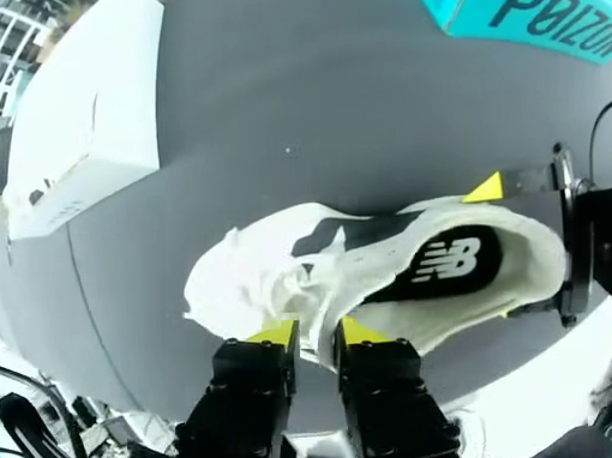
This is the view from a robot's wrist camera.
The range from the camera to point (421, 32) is 0.187 meters.
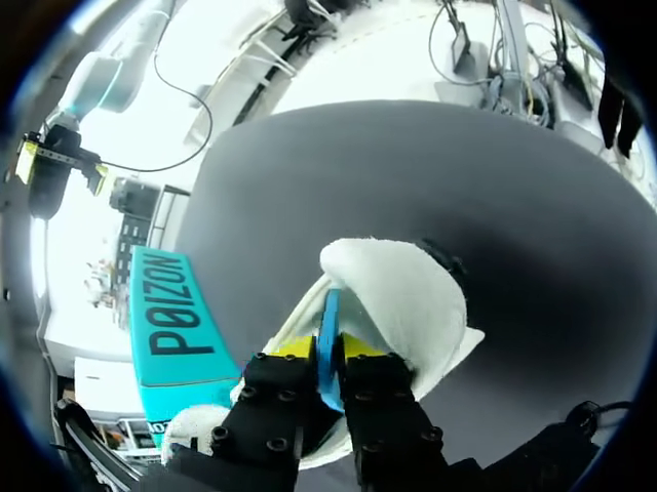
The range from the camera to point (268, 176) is 0.309 meters.
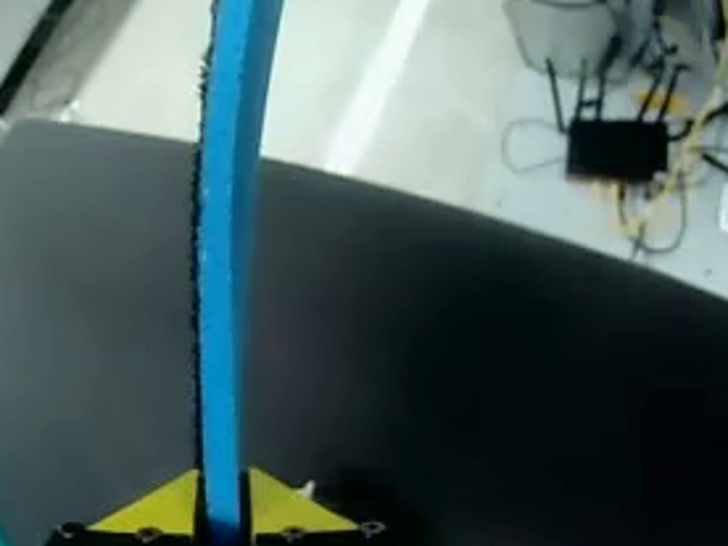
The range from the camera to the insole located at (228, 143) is 0.074 meters.
